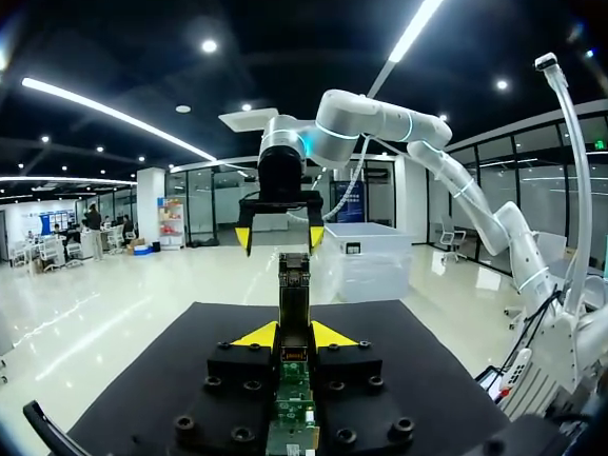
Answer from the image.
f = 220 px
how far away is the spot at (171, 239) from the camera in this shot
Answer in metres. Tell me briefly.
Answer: The range from the camera to the spot at (171, 239) is 5.262 m.
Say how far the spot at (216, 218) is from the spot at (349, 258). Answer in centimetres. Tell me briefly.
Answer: The estimated distance from the spot at (349, 258) to the spot at (216, 218) is 446.7 cm.
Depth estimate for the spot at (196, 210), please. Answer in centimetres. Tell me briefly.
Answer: The spot at (196, 210) appears at a camera distance of 562.3 cm.
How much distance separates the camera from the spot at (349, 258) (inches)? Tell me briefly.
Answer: Looking through the camera, the spot at (349, 258) is about 89.1 in away.
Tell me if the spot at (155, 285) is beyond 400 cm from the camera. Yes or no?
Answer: no
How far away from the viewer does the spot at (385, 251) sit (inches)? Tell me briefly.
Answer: Measured from the camera, the spot at (385, 251) is 90.2 in away.
